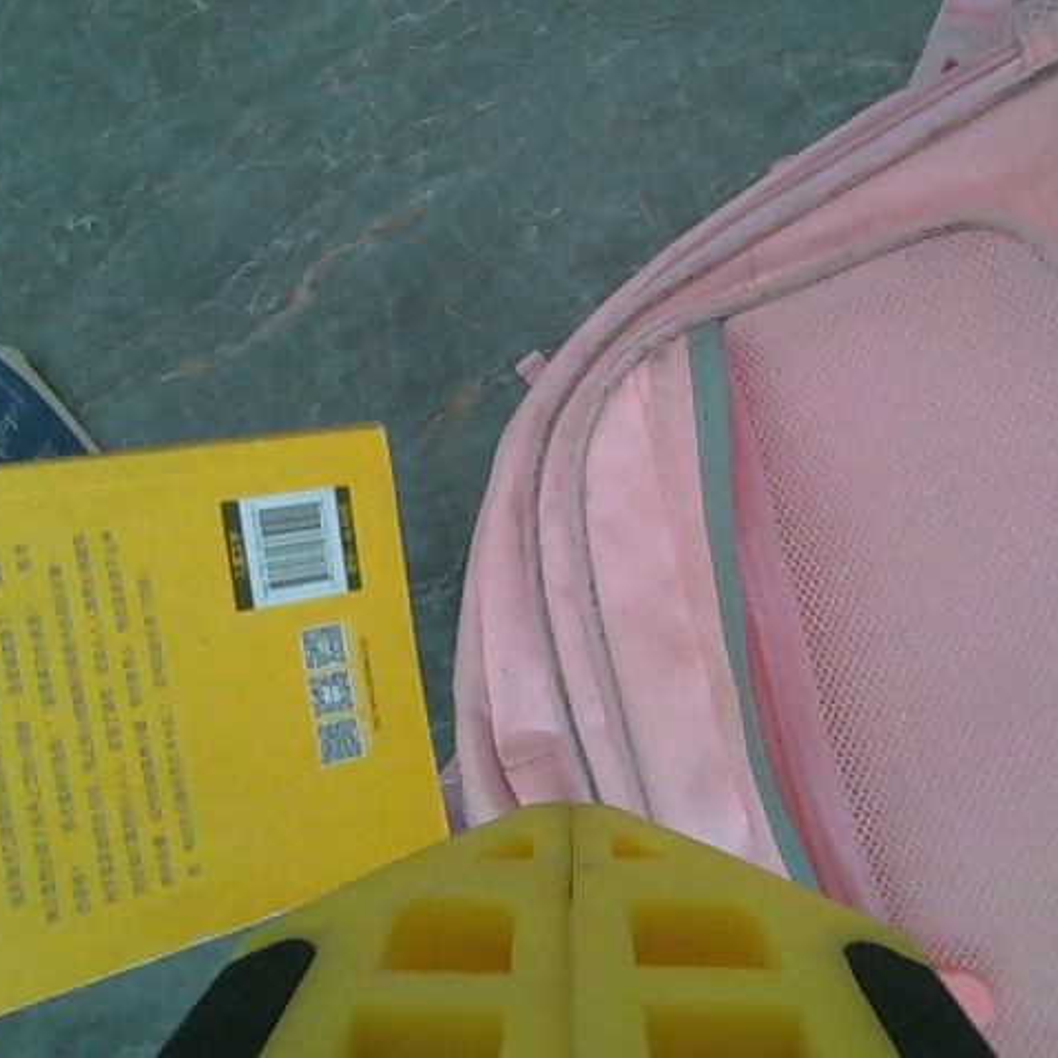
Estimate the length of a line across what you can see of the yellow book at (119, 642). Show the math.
Physical size ~ 14.4 cm
Opposite edges: (99, 456), (155, 957)
Size in pixels = sqrt((155 - 99)**2 + (957 - 456)**2) = 504 px
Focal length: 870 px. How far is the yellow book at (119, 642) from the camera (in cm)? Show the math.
Distance = focal length * physical size / size in pixels = 870 * 14.4 / 504 = 24.9 cm
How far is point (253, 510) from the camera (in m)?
0.264
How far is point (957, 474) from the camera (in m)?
0.219
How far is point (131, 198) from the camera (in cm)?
48.3
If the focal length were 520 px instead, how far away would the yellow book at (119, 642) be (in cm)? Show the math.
Distance = focal length * physical size / size in pixels = 520 * 14.4 / 504 = 14.9 cm
